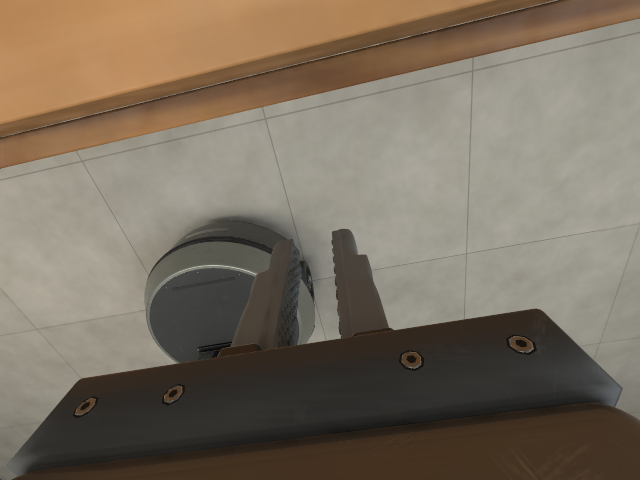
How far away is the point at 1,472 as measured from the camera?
1.755 metres

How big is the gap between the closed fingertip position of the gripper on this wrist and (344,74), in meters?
0.124

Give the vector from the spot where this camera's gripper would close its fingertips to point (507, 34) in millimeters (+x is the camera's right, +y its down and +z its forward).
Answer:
(122, -137, 28)

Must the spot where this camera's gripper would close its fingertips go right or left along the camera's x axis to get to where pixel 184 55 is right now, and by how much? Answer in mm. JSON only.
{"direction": "left", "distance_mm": 62}

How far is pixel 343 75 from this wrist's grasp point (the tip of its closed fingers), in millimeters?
124

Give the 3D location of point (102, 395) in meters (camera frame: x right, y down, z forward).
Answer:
(-0.049, 0.035, 0.064)

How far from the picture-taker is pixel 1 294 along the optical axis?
112.8 cm

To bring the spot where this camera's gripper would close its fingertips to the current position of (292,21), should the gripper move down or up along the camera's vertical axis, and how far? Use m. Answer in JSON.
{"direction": "up", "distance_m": 0.105}

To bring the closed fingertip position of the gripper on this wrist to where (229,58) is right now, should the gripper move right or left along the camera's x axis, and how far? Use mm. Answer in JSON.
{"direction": "left", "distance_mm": 41}

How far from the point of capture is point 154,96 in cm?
18.1

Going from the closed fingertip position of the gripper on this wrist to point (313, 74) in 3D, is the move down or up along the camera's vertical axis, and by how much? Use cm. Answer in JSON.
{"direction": "up", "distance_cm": 11.7}

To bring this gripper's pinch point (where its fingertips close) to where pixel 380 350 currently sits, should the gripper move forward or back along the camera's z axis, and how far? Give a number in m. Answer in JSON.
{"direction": "back", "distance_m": 0.093}

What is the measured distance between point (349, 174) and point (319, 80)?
29.01 inches

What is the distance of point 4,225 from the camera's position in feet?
3.249

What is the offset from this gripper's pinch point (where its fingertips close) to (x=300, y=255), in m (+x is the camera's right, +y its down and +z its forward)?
(-0.071, 0.052, 0.900)

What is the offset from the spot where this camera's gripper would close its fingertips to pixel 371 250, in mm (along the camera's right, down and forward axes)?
(193, 33, 892)

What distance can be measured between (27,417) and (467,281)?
2.303 meters

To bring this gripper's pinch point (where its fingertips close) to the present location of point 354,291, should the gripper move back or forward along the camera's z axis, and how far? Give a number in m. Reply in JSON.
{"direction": "back", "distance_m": 0.055}

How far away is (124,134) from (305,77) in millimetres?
138

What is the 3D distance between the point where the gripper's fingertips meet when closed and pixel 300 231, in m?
0.858
